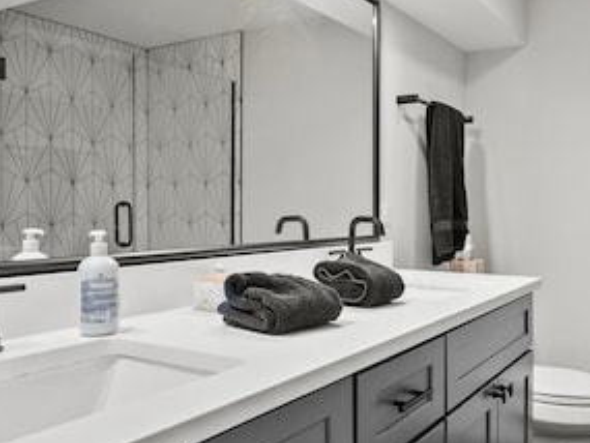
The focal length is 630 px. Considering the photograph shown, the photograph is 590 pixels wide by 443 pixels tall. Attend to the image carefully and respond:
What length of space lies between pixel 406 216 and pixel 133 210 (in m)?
1.41

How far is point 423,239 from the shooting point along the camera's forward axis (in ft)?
9.15

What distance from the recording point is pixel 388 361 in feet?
3.94

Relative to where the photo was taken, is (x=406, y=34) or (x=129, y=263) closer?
(x=129, y=263)

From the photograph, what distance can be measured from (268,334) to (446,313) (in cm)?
44

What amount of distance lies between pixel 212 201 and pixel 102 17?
0.54m

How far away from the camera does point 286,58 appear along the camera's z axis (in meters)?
1.99

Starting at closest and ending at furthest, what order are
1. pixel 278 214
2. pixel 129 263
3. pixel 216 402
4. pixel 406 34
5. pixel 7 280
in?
pixel 216 402 < pixel 7 280 < pixel 129 263 < pixel 278 214 < pixel 406 34

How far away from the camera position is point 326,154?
2157 mm

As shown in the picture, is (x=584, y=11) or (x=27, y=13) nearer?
(x=27, y=13)

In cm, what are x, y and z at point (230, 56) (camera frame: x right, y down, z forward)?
(-17, -46, 178)

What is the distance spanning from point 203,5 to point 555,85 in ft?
6.31

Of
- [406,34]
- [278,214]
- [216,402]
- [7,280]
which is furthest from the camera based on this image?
[406,34]

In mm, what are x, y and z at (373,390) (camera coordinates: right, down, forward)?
(148, 305, 1150)

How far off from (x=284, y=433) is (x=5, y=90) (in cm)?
83

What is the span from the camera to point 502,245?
3.08 m

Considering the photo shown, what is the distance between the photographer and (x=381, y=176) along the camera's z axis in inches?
95.8

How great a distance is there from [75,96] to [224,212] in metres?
0.54

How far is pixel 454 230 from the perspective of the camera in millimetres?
2763

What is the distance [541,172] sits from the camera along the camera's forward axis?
2.96 meters

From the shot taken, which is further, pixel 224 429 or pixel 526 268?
pixel 526 268

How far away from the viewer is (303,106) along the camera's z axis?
6.77ft

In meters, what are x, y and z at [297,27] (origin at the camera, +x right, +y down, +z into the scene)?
(0.01, -0.63, 2.03)
